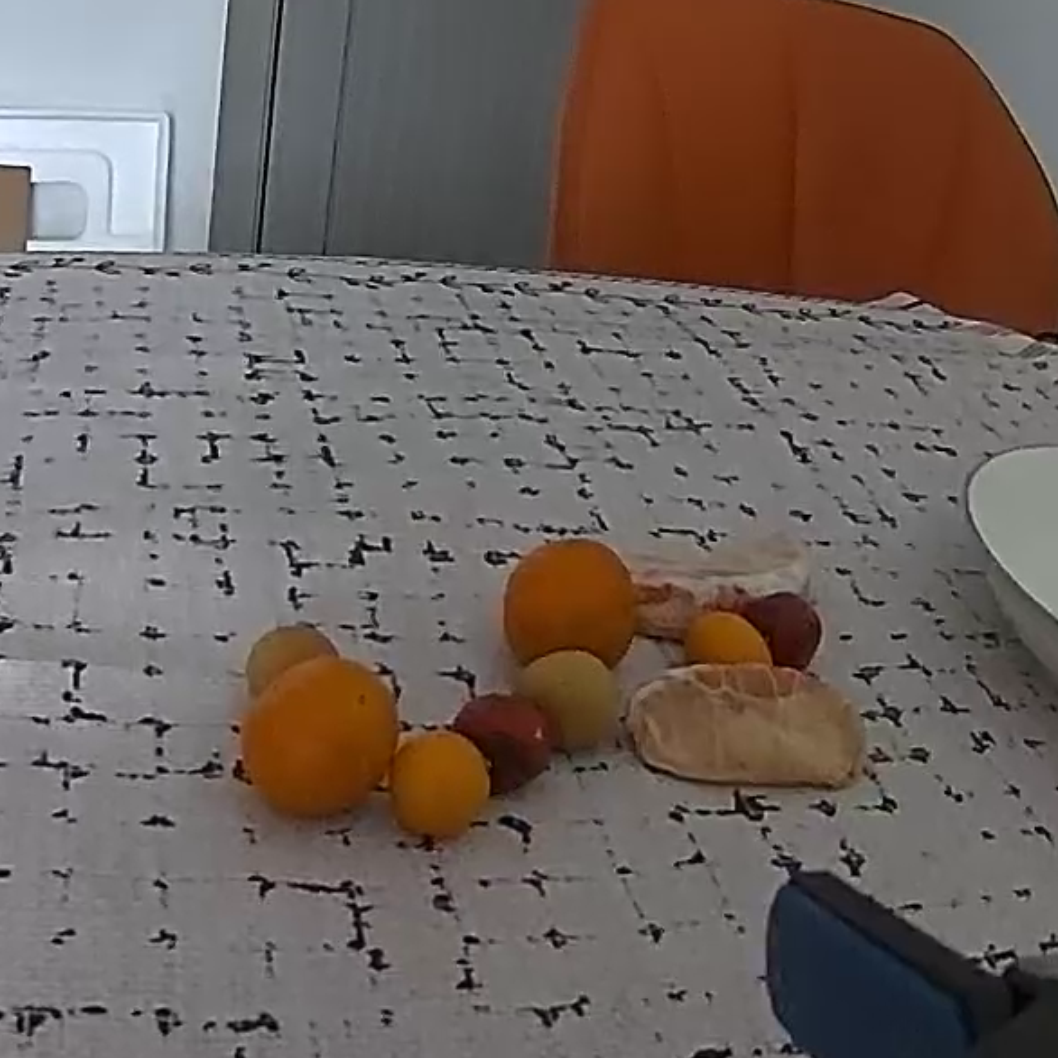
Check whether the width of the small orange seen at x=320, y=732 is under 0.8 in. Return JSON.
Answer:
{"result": false}
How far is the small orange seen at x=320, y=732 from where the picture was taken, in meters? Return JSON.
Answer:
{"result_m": 0.309}
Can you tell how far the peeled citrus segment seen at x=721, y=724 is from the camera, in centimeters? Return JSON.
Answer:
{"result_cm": 34.7}
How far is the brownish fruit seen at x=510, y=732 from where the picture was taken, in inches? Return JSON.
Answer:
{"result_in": 12.9}
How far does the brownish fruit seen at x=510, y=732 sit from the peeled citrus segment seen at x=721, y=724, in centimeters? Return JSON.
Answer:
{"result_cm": 6.3}
